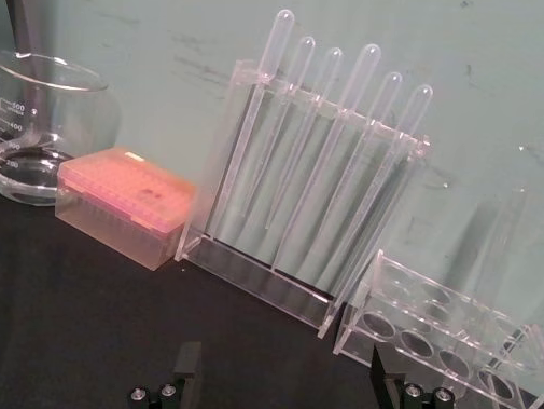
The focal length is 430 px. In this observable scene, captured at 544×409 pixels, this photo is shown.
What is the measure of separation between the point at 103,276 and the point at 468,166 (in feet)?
1.042

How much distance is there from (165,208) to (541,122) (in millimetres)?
315

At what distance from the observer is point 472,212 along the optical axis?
1.220 feet

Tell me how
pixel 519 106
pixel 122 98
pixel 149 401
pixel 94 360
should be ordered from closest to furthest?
pixel 149 401 → pixel 94 360 → pixel 519 106 → pixel 122 98

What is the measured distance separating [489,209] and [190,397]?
322 millimetres

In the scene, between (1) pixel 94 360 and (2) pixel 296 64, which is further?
(2) pixel 296 64

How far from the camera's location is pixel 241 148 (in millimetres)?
414

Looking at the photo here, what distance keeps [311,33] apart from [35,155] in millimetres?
263

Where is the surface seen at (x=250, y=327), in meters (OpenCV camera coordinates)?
(-0.018, 0.104, 0.354)

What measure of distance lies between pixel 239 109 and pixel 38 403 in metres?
0.284

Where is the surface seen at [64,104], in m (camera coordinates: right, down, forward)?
(-0.176, -0.085, 0.359)

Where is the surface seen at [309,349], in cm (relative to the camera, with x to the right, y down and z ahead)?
(3.2, 12.2, 35.5)

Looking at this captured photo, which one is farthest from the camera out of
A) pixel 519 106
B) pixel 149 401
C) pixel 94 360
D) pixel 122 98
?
pixel 122 98

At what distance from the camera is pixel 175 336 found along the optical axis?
0.316 m

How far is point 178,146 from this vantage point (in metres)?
0.435

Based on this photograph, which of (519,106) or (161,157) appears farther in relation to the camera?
(161,157)

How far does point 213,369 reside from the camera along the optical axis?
30.1 cm

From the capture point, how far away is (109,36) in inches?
16.55

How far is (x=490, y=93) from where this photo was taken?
339 millimetres

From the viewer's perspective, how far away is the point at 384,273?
0.388m

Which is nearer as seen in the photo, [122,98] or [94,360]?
[94,360]

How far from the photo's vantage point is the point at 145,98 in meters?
0.430

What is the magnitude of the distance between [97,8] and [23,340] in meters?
0.316
